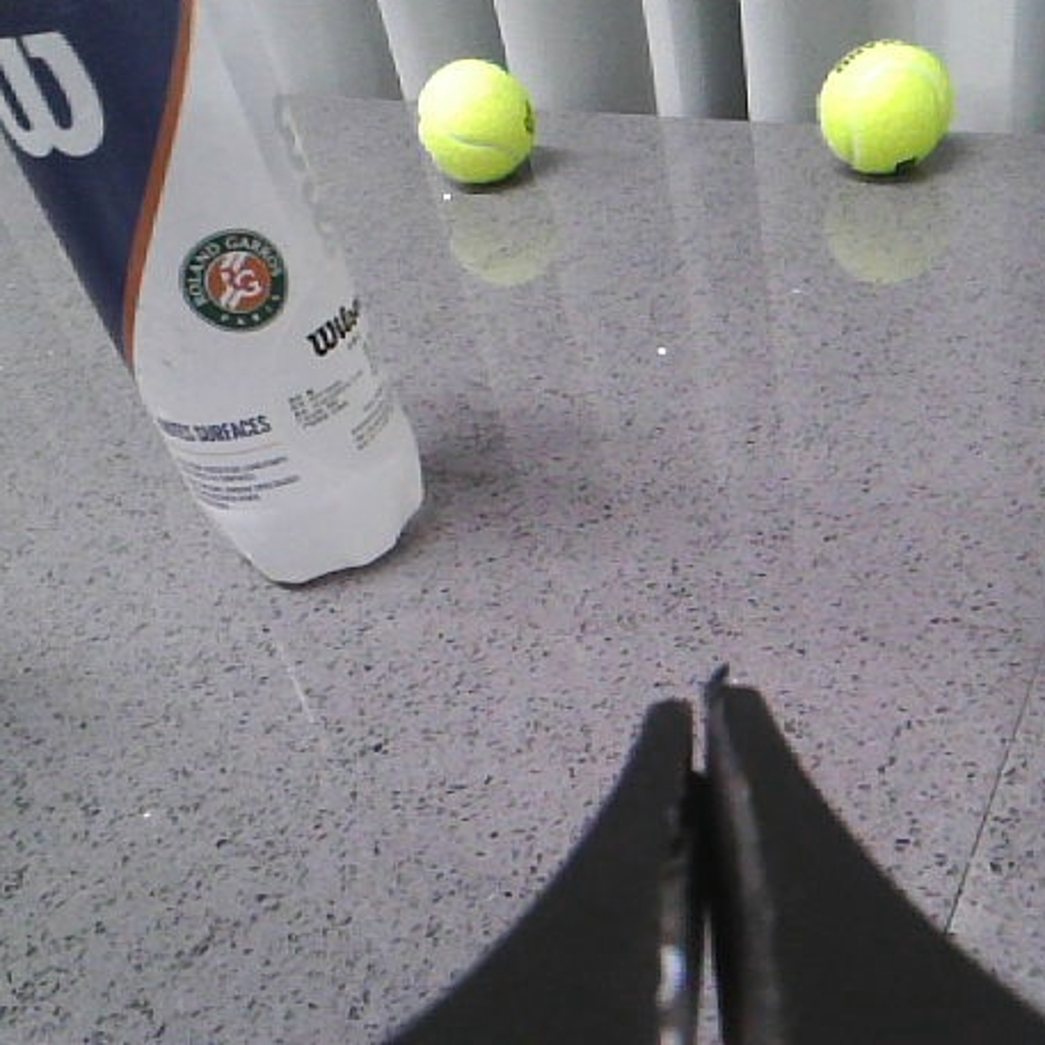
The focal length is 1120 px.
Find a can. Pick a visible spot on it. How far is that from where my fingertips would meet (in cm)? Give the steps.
Where the fingertips would meet: pixel (714, 778), depth ≈ 11.7 cm
Can: pixel (222, 334), depth ≈ 32.1 cm
Forward = object depth − fingertip depth = 32.1 − 11.7 = 20.4 cm
Right of the fingertips ≈ -13.4 cm
Down from the fingertips ≈ -7.0 cm
Total distance = √(forward² + right² + down²) = √(20.4² + (-13.4)² + (-7.0)²) = 25.4 cm
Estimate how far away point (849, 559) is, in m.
0.36
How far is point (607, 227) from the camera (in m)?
0.59
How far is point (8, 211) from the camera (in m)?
0.72
